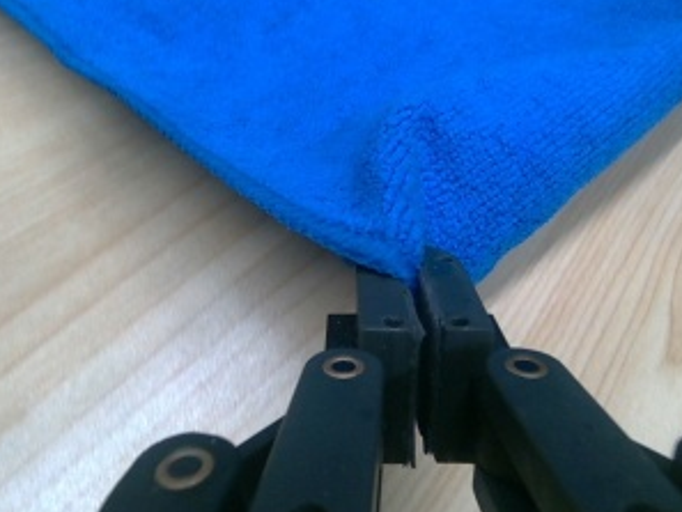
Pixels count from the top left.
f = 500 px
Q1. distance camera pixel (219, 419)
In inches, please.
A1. Approx. 4.6 in

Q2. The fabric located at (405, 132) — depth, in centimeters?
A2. Approx. 14.6 cm

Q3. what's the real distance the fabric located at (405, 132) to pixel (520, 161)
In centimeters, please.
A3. Approx. 3.7 cm

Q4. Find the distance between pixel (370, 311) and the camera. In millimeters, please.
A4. Approx. 83 mm

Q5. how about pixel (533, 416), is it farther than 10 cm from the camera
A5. Nope

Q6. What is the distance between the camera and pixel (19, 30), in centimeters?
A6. Approx. 15.8 cm

